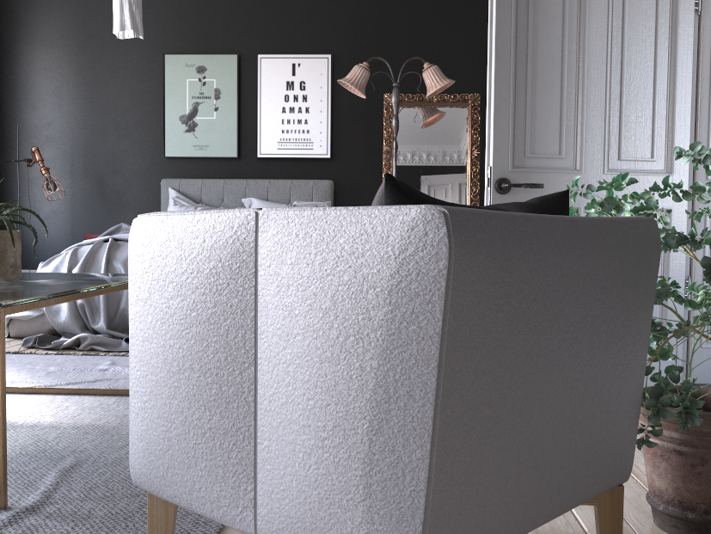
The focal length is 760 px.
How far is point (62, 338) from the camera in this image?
4992 millimetres

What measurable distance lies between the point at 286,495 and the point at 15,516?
1.14 metres

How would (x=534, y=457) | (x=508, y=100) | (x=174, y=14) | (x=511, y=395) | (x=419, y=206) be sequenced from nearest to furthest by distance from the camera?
(x=419, y=206) → (x=511, y=395) → (x=534, y=457) → (x=508, y=100) → (x=174, y=14)

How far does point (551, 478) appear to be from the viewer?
1.27 m

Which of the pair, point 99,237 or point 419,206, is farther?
point 99,237

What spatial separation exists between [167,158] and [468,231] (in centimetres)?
738

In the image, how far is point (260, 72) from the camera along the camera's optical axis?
7871mm

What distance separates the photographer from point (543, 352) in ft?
3.83

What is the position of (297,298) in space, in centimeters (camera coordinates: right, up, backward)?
(-9, -5, -117)

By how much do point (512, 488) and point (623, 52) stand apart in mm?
3063

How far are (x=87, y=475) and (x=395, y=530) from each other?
1573 mm

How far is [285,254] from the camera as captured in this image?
119 cm

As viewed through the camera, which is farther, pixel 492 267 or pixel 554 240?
pixel 554 240

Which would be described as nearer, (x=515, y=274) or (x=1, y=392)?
(x=515, y=274)

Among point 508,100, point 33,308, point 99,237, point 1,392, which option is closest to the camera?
point 1,392

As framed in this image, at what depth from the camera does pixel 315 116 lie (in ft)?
25.8

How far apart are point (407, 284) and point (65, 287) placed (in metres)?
1.89

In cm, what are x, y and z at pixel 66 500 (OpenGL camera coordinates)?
(-81, -65, -213)

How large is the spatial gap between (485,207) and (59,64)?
25.1 feet

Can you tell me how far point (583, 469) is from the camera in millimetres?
1355

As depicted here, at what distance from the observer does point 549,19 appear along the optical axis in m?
3.62

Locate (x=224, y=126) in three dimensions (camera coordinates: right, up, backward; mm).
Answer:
(-1356, 1454, -7918)

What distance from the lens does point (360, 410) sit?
1.09 m
